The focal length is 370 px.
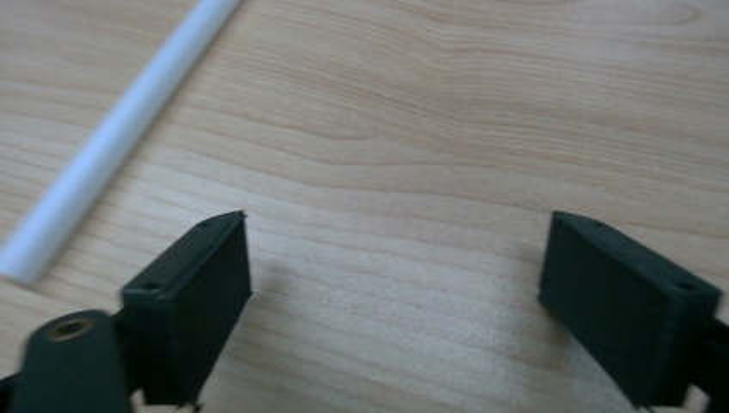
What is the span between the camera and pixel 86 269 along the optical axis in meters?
0.121

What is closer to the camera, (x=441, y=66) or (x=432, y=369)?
(x=432, y=369)

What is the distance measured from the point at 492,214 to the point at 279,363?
0.079 m

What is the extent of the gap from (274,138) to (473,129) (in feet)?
0.232

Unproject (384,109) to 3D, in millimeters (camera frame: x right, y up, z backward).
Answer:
(8, 36, -136)

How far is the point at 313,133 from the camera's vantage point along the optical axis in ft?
0.439

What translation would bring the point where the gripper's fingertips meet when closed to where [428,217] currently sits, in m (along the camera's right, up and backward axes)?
(0.012, 0.005, -0.007)

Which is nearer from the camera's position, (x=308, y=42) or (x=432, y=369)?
(x=432, y=369)

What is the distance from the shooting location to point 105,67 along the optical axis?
148 mm

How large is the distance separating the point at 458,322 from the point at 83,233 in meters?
0.126

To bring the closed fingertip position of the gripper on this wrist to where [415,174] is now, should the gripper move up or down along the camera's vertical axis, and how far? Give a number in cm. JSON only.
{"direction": "up", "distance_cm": 1.9}

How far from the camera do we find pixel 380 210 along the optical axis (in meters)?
0.121

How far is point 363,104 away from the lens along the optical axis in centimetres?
13.7

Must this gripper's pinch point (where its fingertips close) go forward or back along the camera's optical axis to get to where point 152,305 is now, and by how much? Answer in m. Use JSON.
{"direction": "back", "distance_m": 0.051}

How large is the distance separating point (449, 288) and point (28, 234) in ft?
0.441

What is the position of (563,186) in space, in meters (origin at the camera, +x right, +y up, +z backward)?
(0.065, 0.007, -0.121)

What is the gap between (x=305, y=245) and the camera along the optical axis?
11.9 cm

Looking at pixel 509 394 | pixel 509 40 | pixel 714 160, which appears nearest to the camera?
pixel 509 394

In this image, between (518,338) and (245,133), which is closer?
(518,338)

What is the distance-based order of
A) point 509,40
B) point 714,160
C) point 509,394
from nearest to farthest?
1. point 509,394
2. point 714,160
3. point 509,40

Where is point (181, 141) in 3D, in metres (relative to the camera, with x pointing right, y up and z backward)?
(-0.066, 0.024, -0.136)

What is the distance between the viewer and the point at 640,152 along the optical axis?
12.4cm

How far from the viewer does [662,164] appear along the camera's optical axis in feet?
0.399

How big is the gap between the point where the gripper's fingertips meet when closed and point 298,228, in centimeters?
3.1

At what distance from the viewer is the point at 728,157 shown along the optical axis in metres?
0.121

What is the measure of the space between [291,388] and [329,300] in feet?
0.085

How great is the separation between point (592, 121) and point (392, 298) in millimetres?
93
